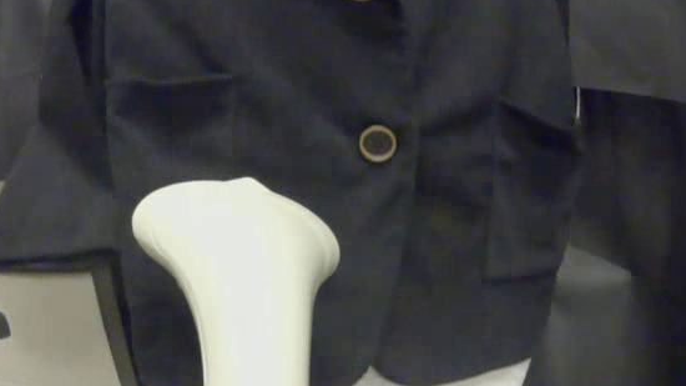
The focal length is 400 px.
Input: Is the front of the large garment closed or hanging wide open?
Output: Closed
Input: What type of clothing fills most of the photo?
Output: A jacket
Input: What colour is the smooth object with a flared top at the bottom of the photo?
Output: Cream or off-white
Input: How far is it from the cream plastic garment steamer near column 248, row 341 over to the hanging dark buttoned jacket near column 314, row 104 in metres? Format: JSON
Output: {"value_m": 0.171}
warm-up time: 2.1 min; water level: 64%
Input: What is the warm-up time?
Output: The warm-up time is 2.1 minutes.
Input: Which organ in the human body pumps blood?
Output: The heart pumps blood around the body.
